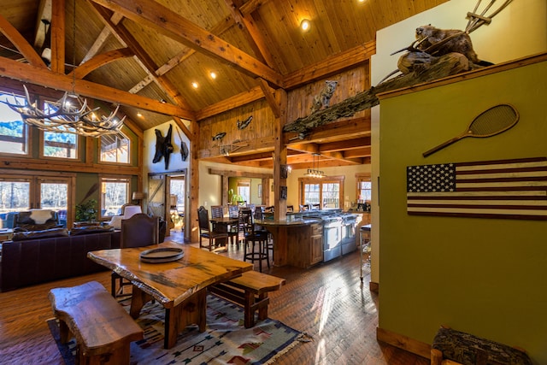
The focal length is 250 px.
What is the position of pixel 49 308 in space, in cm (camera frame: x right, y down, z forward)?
(-271, 152, 298)

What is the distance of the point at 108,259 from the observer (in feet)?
8.04

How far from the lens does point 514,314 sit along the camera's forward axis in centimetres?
173

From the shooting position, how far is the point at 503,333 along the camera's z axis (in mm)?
1762

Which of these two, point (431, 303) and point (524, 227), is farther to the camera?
point (431, 303)

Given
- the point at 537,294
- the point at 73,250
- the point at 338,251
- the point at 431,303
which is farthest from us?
the point at 338,251

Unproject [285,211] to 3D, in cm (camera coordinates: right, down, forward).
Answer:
(25, 59, 504)

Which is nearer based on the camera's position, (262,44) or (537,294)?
(537,294)

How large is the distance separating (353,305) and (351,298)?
21 centimetres

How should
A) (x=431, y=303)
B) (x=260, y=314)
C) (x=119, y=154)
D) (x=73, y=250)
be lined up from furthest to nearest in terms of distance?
(x=119, y=154)
(x=73, y=250)
(x=260, y=314)
(x=431, y=303)

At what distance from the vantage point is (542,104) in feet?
5.46

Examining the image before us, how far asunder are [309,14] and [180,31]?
1943 millimetres

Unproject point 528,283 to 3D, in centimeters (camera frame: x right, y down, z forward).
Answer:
(174, 69, 168)

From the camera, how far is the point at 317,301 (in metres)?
3.18

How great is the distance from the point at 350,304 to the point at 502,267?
1744mm

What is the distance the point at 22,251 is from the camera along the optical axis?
140 inches

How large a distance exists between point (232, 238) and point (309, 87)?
4.07 meters

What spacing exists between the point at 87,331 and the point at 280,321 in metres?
1.76

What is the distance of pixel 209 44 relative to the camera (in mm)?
3541

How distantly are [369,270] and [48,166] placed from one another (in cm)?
931

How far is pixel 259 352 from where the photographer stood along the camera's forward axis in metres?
2.15

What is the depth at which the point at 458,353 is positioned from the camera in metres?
1.59

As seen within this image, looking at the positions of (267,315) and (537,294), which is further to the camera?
(267,315)
